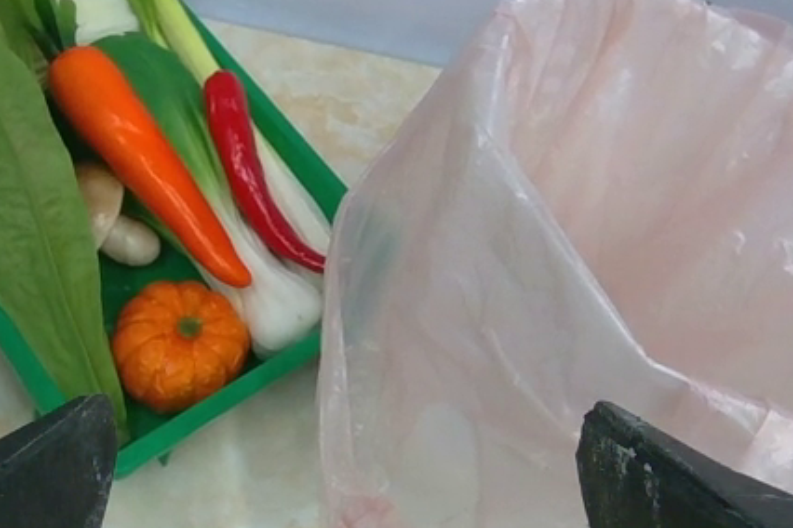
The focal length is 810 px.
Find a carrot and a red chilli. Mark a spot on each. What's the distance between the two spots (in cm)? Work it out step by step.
Carrot: at (103, 108), depth ≈ 46.2 cm
Red chilli: at (224, 90), depth ≈ 50.7 cm
Difference across the image ≈ 6.7 cm
Depth difference = 50.7 − 46.2 = 4.5 cm
Total distance = √(difference across the image² + depth difference²) = √(6.7² + 4.5²) = 8.1 cm
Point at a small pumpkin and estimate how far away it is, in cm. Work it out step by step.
Position in the image: (179, 335)
Edges: (121, 378), (231, 305)
Size in the image = √((231 − 121)² + (378 − 305)²) = 132 px
True size ≈ 7.5 cm
Distance = focal length × true size ÷ size in the image = 810 × 7.5 ÷ 132 = 46.0 cm
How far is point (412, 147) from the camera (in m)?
0.312
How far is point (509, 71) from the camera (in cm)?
31.1
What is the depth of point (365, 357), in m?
0.338
